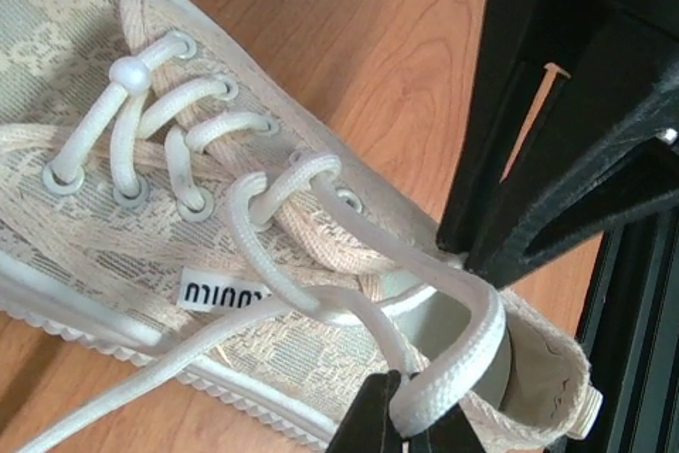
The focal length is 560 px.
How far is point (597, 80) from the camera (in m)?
0.110
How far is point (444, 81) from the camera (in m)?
0.265
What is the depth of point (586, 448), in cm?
28.0
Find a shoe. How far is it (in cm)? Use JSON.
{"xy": [150, 199], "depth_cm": 14.0}
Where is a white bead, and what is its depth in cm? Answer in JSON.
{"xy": [129, 71], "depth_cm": 13.5}
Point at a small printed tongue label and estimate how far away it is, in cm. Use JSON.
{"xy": [204, 291], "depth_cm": 13.9}
